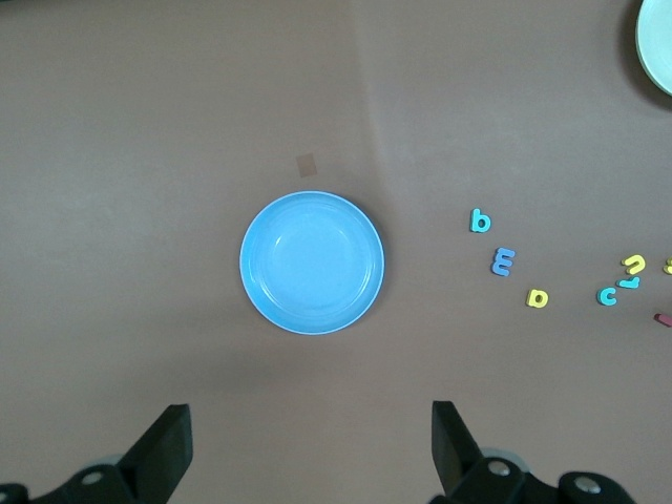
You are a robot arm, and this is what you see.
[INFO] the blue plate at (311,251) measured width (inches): 8
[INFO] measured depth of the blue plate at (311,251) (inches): 23
